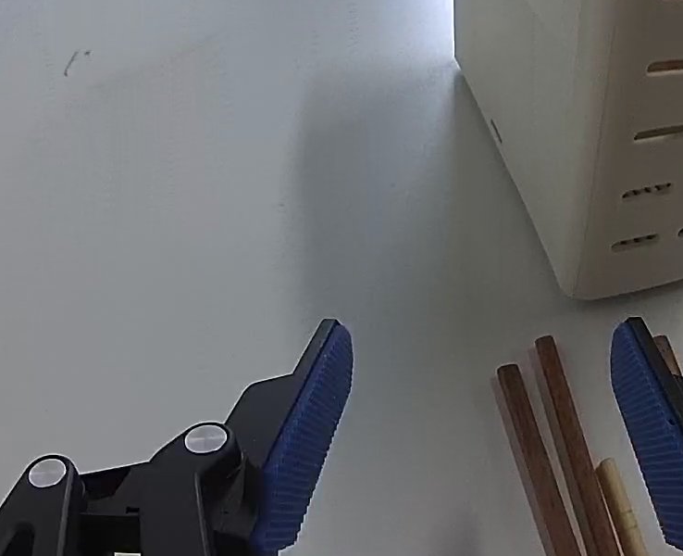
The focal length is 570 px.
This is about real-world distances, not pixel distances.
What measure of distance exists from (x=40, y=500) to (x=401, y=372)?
5.80 inches

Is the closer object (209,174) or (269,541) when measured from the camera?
(269,541)

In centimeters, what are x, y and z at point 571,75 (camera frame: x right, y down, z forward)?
(6.7, -6.0, 15.1)

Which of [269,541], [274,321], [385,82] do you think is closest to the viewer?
[269,541]

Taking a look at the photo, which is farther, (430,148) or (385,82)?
(385,82)

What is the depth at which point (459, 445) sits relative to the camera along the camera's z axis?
18.1 cm

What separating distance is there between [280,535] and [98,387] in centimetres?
16.5

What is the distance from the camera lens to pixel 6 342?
24.0 cm

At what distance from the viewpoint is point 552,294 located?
0.694 feet

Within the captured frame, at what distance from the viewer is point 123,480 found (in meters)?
0.09

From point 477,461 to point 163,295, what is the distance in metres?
0.15

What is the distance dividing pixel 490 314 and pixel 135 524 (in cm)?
16.3

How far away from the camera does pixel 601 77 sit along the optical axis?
135mm

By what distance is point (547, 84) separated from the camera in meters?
0.17

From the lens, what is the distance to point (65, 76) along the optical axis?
41.1 cm

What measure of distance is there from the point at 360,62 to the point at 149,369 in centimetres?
23.2

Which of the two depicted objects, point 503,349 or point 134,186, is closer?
point 503,349

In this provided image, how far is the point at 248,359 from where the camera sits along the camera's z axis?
0.22 meters

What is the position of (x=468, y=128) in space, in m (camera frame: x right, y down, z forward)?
(0.066, -0.078, 0.286)

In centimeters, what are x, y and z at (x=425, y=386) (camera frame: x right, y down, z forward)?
(2.8, 3.9, 19.7)

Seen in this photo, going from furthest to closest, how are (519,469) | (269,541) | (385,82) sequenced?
(385,82) > (519,469) > (269,541)

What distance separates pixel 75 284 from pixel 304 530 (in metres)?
0.16

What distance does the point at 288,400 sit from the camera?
9.9 centimetres
